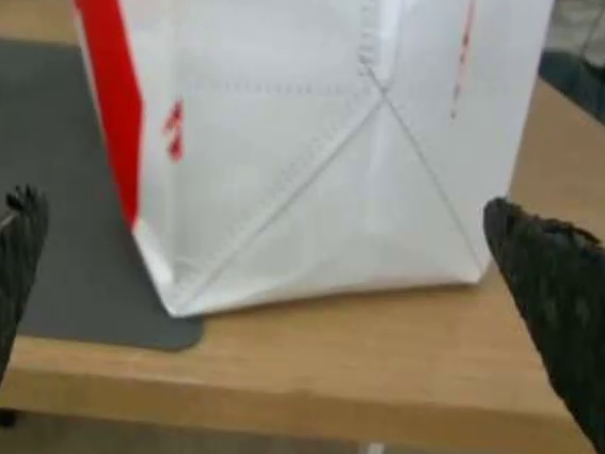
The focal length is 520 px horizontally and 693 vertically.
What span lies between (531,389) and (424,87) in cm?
12.3

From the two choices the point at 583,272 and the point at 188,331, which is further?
the point at 188,331

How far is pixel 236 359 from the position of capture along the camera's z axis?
0.256 meters

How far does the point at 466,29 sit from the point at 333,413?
0.501 ft

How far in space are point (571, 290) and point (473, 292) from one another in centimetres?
23.3

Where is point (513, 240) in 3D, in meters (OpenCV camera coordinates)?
(0.045, 0.002, 0.120)

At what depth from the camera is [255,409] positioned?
0.247m

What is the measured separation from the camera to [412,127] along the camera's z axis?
270 millimetres

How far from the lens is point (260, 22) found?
0.767 ft

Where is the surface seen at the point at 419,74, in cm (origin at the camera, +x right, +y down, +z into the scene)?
(5.6, -5.6, 26.3)

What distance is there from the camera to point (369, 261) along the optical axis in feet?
0.946

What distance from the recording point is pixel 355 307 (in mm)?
301

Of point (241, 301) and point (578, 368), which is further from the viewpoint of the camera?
point (241, 301)

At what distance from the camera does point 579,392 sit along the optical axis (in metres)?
0.103

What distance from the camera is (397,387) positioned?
0.855 feet

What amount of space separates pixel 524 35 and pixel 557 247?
7.80 inches

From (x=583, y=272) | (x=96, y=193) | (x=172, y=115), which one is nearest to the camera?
(x=583, y=272)

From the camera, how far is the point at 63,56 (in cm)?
53.3

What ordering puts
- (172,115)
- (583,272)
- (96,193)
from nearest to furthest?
1. (583,272)
2. (172,115)
3. (96,193)

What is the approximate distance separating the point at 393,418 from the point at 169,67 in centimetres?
16.1

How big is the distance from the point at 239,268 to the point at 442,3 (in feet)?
0.449

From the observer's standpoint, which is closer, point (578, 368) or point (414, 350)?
point (578, 368)

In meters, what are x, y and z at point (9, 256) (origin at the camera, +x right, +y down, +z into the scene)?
(-0.059, 0.005, 0.098)
